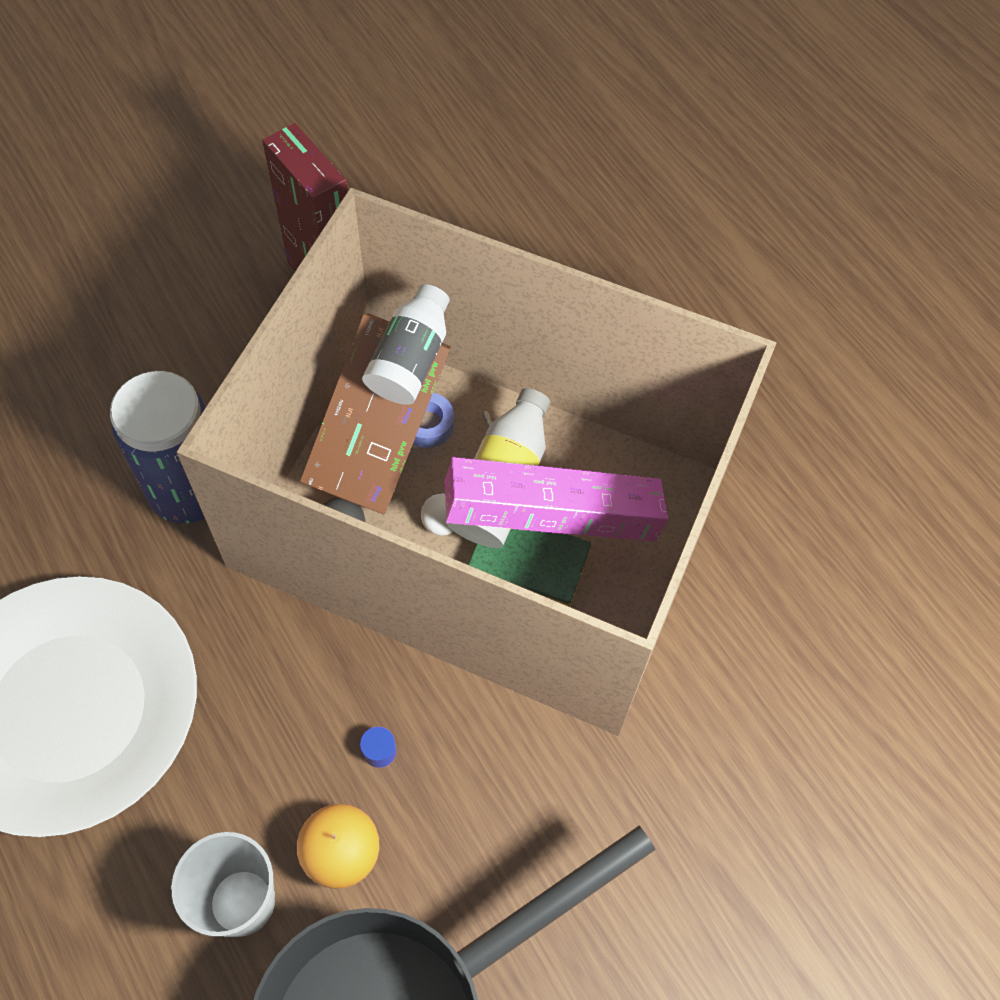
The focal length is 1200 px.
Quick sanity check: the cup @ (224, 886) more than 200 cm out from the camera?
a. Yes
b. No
b
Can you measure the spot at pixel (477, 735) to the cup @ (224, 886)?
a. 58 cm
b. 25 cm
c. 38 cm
b
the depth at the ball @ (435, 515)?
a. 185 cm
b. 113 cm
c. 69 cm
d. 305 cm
b
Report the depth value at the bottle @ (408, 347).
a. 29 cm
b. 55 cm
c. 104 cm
c
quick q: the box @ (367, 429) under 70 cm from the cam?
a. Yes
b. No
b
